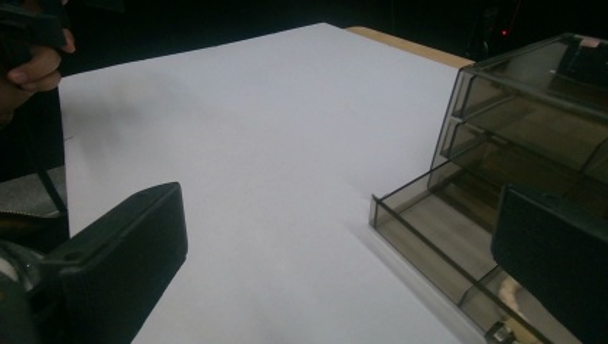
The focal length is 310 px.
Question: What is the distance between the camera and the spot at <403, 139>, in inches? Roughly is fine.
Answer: ~13 in

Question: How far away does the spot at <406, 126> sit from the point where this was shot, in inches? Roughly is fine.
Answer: ~13 in

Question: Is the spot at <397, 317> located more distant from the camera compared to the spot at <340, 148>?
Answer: nope

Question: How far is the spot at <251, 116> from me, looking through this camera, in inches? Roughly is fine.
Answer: ~14 in

